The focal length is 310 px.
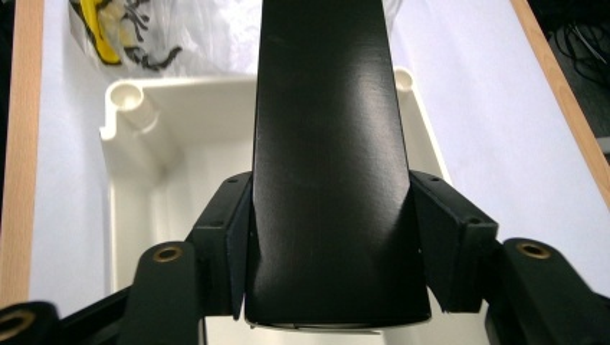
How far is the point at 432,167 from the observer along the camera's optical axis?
8.05 inches

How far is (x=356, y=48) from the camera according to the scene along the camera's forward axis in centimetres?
11.5

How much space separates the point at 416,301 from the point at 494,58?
1.248 feet

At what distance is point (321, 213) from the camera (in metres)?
0.09

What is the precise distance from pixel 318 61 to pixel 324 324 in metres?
0.09

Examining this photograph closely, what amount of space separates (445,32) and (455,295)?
14.37 inches

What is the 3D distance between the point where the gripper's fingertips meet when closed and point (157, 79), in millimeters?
130

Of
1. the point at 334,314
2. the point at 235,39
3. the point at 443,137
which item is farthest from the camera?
the point at 443,137

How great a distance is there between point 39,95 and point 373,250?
0.28 meters

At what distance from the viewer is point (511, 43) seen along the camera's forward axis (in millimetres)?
376

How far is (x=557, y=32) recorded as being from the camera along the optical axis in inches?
59.29

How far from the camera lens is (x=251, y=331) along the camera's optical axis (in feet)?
0.72

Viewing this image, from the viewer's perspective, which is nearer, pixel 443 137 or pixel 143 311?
pixel 143 311

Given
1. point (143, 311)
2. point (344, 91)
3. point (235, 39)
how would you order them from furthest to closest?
point (235, 39), point (344, 91), point (143, 311)

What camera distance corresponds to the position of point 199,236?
0.223 ft

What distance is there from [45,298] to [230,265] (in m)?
0.21

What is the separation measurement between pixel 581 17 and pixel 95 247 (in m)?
2.13

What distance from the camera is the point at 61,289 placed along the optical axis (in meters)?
0.20

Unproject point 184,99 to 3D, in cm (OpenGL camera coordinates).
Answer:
(-7.4, 4.5, -19.2)

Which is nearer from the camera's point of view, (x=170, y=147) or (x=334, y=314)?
(x=334, y=314)

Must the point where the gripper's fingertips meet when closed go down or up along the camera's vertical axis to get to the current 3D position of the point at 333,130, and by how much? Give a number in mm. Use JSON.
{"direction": "up", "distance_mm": 20}

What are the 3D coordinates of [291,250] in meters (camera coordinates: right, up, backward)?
(-0.003, -0.021, -0.083)

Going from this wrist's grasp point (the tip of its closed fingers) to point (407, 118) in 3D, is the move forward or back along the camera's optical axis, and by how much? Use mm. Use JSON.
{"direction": "forward", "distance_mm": 109}

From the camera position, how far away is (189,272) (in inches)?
2.37

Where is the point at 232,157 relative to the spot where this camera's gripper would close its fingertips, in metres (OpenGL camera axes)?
(-0.067, 0.019, -0.142)

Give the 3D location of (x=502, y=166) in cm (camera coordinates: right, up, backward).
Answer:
(20.2, 0.6, -31.6)

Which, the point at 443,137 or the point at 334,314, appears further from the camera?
the point at 443,137
